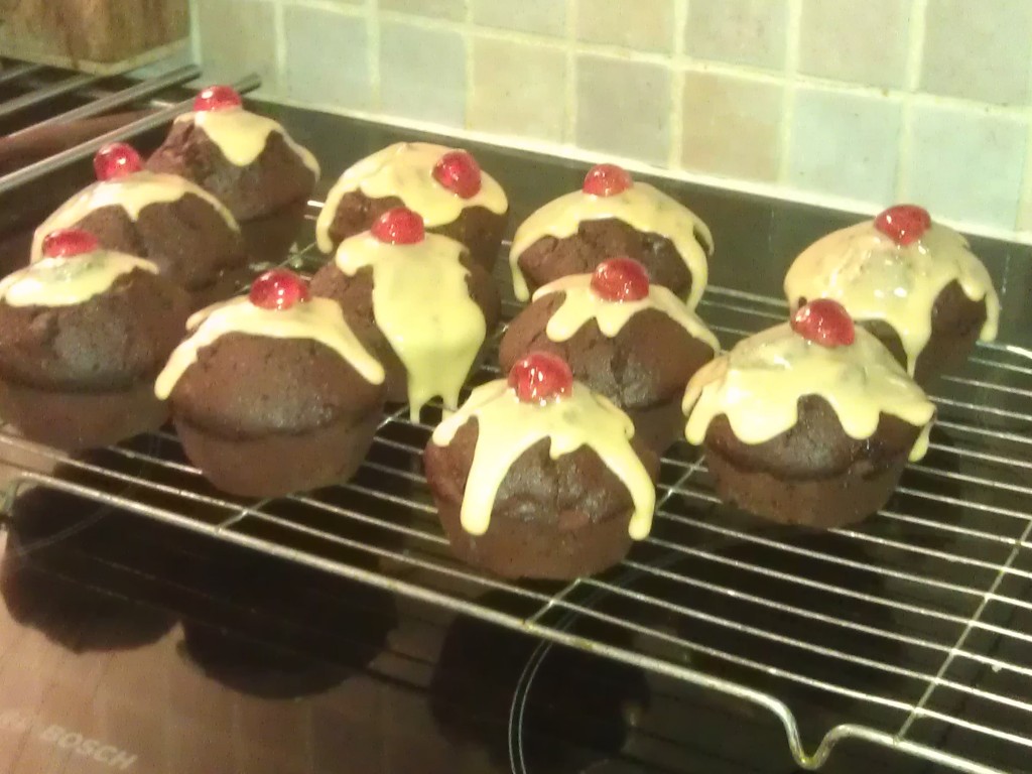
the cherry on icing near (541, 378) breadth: 19 millimetres
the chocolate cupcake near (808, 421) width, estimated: 76 millimetres
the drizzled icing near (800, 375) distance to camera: 638 millimetres
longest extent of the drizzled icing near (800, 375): 74 millimetres
